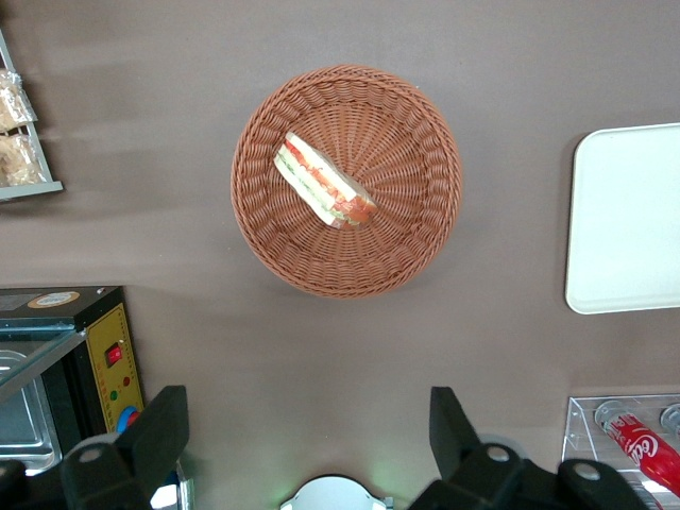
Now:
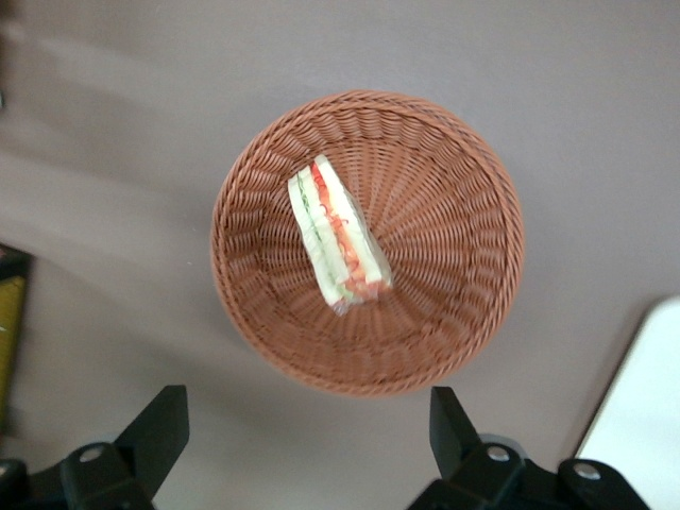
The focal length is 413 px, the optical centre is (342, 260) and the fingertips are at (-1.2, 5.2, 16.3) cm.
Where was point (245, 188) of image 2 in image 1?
[247, 176]
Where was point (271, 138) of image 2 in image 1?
[250, 134]
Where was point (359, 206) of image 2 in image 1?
[329, 157]
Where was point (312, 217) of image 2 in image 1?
[298, 175]
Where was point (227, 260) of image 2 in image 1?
[254, 232]
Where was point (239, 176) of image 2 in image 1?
[239, 169]
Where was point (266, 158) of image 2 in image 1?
[252, 150]
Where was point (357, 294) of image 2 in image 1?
[346, 213]
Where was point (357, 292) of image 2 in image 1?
[345, 211]
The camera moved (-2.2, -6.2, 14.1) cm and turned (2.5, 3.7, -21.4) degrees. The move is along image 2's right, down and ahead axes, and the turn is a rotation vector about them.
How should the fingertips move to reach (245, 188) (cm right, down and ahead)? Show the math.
Same point in image 1: (247, 176)
Lens distortion: small
Corrected for the turn = (247, 176) rotated by (-2.5, -3.7, 21.4) degrees = (254, 159)
Parallax in y = 159 - 188 = -29 px
Pixels from centre = 159 - 260 = -101 px
Depth = (focal length · move down - pixels from centre · move ahead) / parallax = (413 · (-6.2) - (-101) · 14.1) / (-29) = (-2560.6 - (-1424.1)) / (-29) = -1136.5 / (-29) = 39.2 cm
Right of the camera = (x - centre x) · depth / focal length = (245 - 342) · 39.2 / 413 = -9.2 cm
Down from the camera = (y - centre y) · depth / focal length = (188 - 260) · 39.2 / 413 = -6.8 cm
Offset = (right, down, depth) - fingertips = (-9.2, -6.8, 39.2) - (-1.2, 5.2, 16.3) = (-8.0, -12.0, 22.9) cm
Would the fingertips close on that exact spot? no
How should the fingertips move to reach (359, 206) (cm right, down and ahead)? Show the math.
Same point in image 1: (329, 157)
Lens distortion: small
Corrected for the turn = (329, 157) rotated by (-2.5, -3.7, 21.4) degrees = (338, 173)
Parallax in y = 173 - 206 = -33 px
Pixels from centre = 173 - 260 = -87 px
Depth = (focal length · move down - pixels from centre · move ahead) / parallax = (413 · (-6.2) - (-87) · 14.1) / (-33) = (-2560.6 - (-1226.7)) / (-33) = -1333.9 / (-33) = 40.4 cm
Right of the camera = (x - centre x) · depth / focal length = (359 - 342) · 40.4 / 413 = 1.7 cm
Down from the camera = (y - centre y) · depth / focal length = (206 - 260) · 40.4 / 413 = -5.3 cm
Offset = (right, down, depth) - fingertips = (1.7, -5.3, 40.4) - (-1.2, 5.2, 16.3) = (2.9, -10.5, 24.1) cm
Would the fingertips close on that exact spot? no
